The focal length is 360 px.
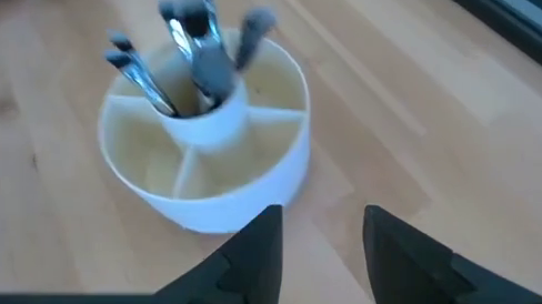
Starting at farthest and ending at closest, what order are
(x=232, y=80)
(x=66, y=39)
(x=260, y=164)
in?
(x=66, y=39) > (x=260, y=164) > (x=232, y=80)

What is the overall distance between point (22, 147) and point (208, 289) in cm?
40.5

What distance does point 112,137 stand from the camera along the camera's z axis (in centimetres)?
27.7

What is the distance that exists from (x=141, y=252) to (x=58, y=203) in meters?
0.101

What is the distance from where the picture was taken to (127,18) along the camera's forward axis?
460mm

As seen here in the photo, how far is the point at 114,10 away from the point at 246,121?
1.031ft

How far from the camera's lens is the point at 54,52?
17.44 inches

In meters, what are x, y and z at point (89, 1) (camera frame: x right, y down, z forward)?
(-0.232, -0.193, 0.482)

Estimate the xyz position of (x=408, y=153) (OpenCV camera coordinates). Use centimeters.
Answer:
(12.9, 0.2, 33.1)

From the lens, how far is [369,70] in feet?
1.257

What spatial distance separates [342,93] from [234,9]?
181 mm

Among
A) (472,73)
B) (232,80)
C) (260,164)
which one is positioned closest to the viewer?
(232,80)

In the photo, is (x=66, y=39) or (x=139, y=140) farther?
(x=66, y=39)

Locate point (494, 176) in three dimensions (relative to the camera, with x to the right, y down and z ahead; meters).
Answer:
(0.201, 0.022, 0.310)

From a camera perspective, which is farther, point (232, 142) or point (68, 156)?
point (68, 156)

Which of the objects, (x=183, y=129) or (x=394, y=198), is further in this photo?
(x=394, y=198)

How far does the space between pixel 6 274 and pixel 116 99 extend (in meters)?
0.188

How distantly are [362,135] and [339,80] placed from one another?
7.2 centimetres

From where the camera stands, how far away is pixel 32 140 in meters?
0.385

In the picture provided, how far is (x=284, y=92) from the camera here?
12.25 inches

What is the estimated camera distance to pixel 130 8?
469 millimetres

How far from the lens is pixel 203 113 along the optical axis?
0.247 meters

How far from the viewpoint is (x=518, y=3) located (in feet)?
1.292
